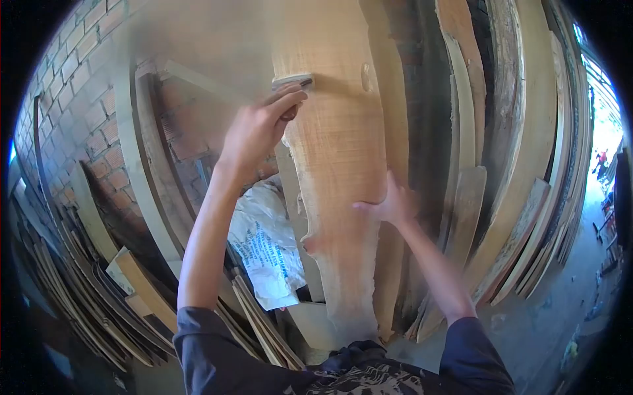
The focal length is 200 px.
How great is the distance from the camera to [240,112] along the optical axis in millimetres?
232

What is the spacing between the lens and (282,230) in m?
0.817

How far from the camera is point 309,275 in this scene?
2.664ft

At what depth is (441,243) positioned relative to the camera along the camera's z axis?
66.6cm

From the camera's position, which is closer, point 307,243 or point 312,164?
point 312,164

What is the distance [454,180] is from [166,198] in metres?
1.094

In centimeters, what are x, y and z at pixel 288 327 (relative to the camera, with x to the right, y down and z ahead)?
(-23.4, 91.1, 124.7)

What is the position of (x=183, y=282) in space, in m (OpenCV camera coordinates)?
(-0.207, 0.124, 0.237)

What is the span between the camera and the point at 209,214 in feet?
0.797

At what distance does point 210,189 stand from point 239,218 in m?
0.690

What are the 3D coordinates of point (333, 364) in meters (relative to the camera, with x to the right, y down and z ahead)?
(0.039, 0.506, 0.474)

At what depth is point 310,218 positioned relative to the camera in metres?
0.505

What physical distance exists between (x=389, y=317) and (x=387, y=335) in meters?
0.286

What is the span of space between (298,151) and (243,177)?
18.8 centimetres

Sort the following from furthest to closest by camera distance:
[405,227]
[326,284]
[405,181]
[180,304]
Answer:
[326,284] → [405,181] → [405,227] → [180,304]

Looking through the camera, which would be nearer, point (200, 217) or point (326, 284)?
point (200, 217)

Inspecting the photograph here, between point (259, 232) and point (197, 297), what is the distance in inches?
28.37

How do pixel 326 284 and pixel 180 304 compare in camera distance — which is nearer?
pixel 180 304

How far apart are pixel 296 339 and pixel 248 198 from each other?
110.0 cm

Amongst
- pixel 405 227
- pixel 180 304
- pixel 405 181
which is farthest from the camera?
pixel 405 181

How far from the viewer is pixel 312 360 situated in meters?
1.175

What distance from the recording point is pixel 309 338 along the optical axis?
1.148 meters

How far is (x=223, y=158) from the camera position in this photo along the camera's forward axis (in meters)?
0.254
